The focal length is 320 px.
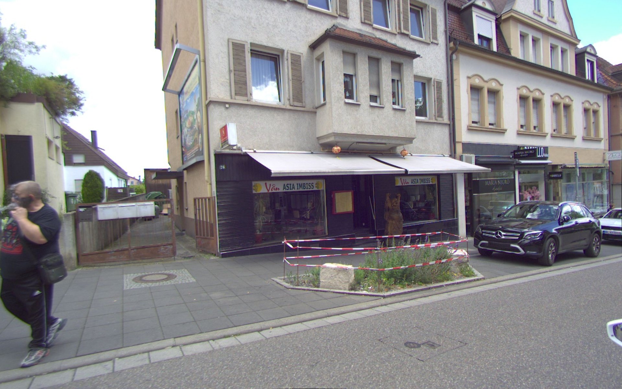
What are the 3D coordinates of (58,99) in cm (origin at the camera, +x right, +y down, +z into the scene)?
(-1245, -457, 1555)

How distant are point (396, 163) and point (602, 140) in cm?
2138

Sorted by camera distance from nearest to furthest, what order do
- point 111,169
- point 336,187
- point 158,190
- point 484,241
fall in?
point 484,241 → point 336,187 → point 158,190 → point 111,169

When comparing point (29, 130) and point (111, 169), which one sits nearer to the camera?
point (29, 130)

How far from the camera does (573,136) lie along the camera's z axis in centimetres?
1963

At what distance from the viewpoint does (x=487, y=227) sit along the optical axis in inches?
351

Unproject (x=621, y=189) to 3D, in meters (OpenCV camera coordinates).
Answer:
(22.91, -0.54, 23.70)

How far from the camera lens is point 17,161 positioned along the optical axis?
13.7 meters

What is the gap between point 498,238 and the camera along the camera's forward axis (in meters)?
8.62

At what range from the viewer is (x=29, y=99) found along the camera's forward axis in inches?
545

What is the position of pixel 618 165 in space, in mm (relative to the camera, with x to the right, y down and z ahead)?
(22434, -2249, 23457)

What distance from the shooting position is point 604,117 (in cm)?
2375

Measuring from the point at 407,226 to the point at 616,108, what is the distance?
23011 mm

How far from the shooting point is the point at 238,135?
28.4ft

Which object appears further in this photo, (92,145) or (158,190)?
(92,145)

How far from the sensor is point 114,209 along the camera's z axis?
7.35m

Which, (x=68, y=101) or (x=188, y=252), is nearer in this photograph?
(x=188, y=252)

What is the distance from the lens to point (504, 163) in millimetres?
15779

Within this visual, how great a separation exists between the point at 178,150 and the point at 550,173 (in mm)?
18947

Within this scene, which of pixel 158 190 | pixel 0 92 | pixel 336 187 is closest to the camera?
pixel 336 187

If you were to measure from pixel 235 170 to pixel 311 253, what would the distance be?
119 inches

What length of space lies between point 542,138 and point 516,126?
2560 mm

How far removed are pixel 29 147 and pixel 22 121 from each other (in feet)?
3.50
